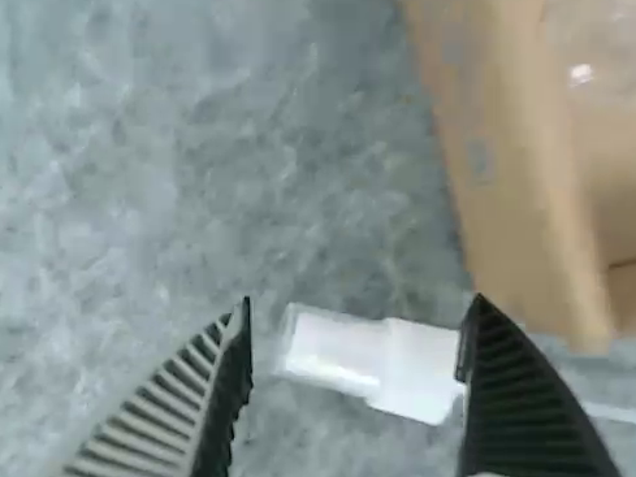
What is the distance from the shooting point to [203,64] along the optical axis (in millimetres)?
153

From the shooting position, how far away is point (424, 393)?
0.147 metres

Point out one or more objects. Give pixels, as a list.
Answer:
- cardboard box (513, 160)

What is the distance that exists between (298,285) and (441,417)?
1.98 inches

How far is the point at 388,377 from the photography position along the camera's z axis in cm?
14.7

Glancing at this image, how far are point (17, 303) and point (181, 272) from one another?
0.137 feet

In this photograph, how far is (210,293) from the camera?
151 mm

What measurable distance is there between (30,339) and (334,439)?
8.2 cm

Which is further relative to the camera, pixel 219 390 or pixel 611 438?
pixel 611 438

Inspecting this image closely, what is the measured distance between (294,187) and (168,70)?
4.4 cm

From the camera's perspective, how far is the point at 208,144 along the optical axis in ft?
0.499

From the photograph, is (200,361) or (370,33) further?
(370,33)

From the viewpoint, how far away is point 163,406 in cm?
9.7

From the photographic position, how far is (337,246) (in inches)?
6.00

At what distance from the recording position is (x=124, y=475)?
83 millimetres

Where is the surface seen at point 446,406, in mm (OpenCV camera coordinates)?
(33, 43, 149)

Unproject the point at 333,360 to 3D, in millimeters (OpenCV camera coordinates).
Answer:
(4, 31, 148)
